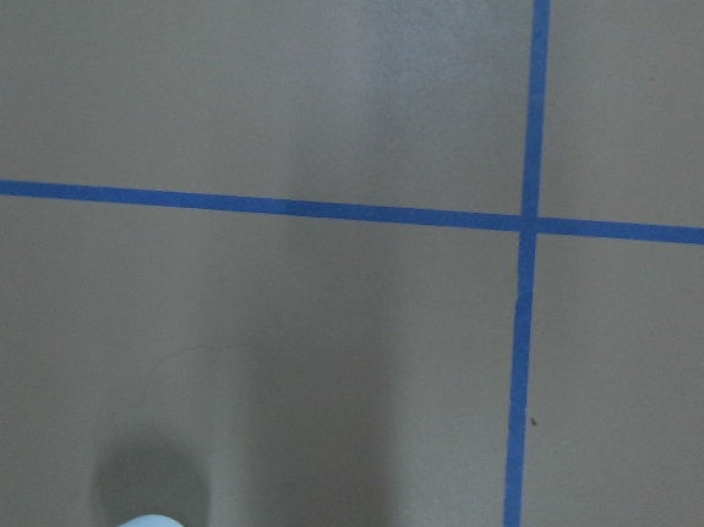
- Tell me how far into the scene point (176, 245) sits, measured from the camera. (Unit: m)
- 0.353 m
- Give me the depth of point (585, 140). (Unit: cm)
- 32.7 cm
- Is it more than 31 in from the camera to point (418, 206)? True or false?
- False
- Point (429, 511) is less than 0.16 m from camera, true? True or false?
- False
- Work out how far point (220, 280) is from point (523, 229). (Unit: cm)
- 18.5 cm
